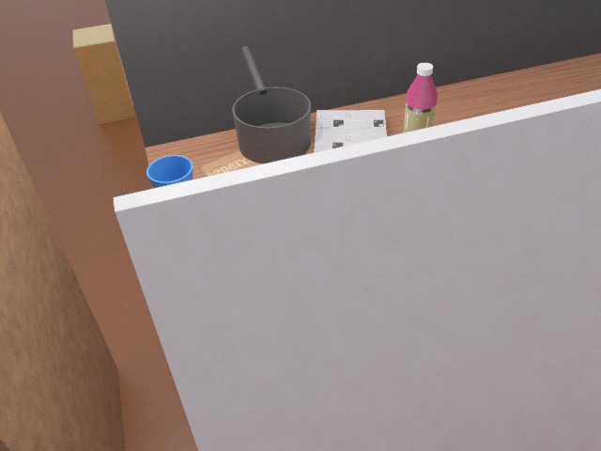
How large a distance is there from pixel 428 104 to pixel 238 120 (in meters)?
0.395

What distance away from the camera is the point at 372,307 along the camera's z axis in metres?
0.696

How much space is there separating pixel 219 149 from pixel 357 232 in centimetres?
75.1

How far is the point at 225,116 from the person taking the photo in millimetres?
1657

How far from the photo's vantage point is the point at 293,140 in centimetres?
121.1

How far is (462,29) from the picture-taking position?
67.43 inches

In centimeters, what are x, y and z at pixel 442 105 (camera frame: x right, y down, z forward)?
(34.6, -29.1, 138.6)

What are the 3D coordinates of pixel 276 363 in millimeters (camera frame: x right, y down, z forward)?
(-30, 171, 710)

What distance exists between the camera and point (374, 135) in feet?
4.125

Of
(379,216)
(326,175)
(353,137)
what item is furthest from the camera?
(353,137)

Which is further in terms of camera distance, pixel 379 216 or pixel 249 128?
pixel 249 128

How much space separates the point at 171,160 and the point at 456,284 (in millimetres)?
648

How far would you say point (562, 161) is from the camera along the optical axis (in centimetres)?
62.9

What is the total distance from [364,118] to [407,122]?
137mm

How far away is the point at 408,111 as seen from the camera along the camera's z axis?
1182mm

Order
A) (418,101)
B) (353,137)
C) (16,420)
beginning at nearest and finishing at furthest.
(16,420) → (418,101) → (353,137)

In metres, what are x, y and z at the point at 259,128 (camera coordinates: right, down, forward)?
(-0.084, -0.201, 1.176)

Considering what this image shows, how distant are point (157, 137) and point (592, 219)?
1.224 m

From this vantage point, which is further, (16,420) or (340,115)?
(340,115)

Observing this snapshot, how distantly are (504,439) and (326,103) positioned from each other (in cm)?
105.4

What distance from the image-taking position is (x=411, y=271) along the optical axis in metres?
0.674

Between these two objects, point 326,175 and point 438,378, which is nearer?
point 326,175

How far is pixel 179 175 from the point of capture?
1152 millimetres
